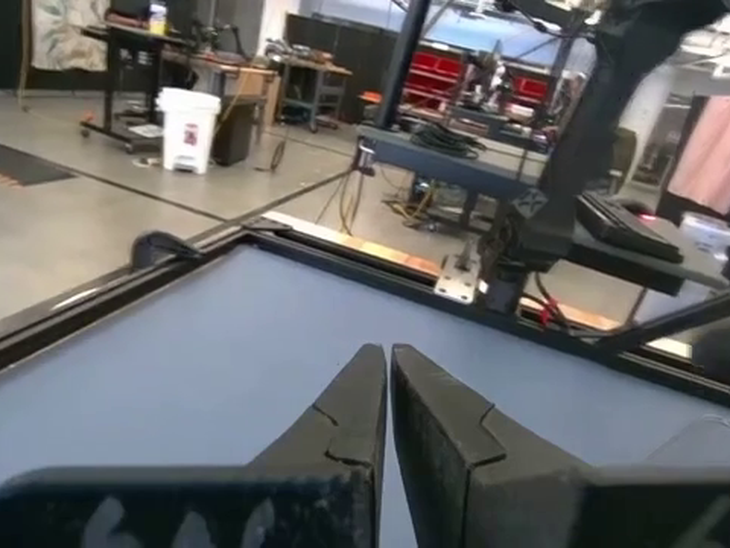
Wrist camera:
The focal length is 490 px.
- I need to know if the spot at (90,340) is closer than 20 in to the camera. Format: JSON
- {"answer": true}
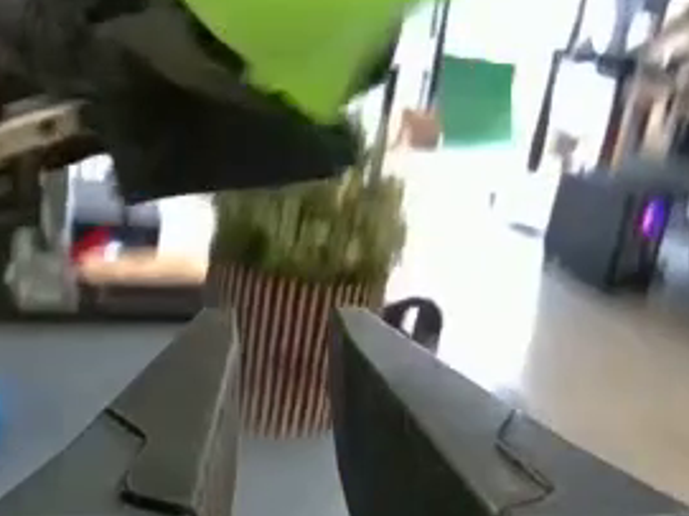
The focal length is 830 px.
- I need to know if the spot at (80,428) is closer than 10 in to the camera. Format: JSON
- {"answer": false}
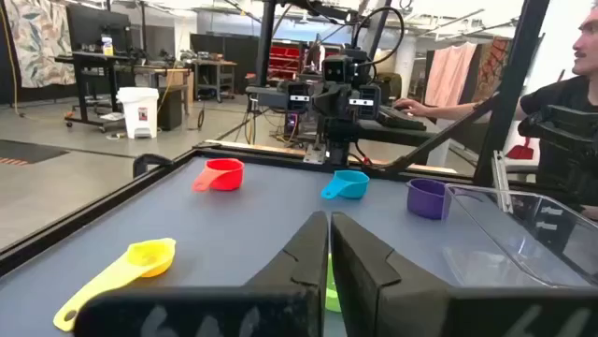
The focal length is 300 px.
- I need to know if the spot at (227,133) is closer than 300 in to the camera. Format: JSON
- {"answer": true}
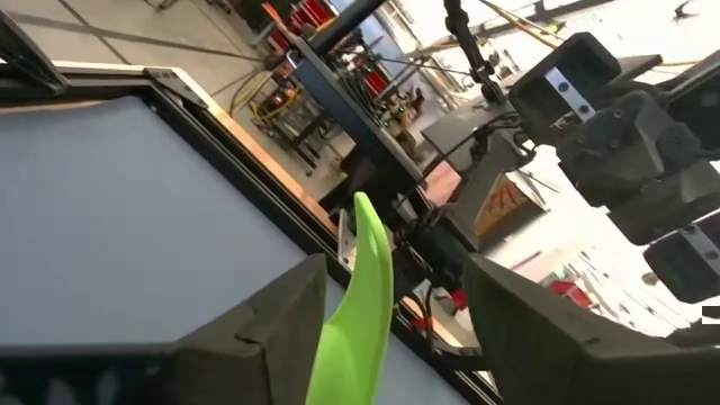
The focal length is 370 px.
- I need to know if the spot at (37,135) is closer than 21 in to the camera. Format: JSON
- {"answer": true}
